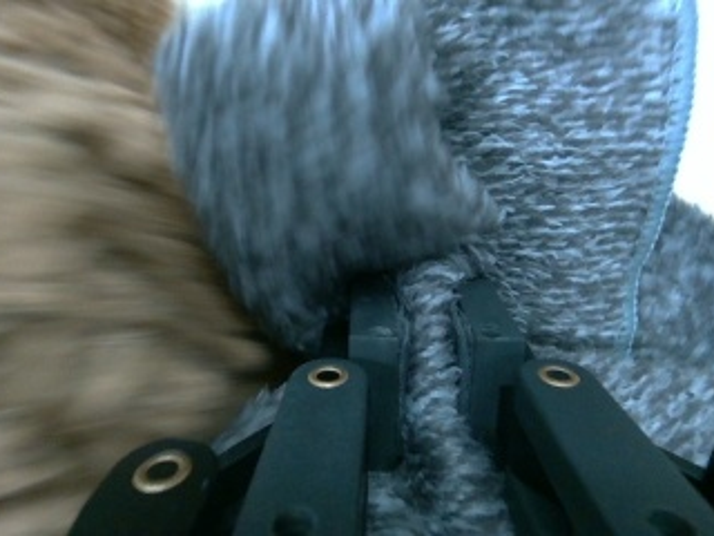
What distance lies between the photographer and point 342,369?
0.07 m

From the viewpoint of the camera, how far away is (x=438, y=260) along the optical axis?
0.09 meters

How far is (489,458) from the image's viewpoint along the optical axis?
7.6 centimetres

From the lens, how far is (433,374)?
81 millimetres

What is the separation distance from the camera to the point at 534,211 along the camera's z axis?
0.344ft

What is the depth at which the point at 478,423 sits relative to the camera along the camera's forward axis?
0.08 meters

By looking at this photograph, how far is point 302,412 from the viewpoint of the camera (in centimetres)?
6.2

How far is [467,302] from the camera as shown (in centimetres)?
8.5
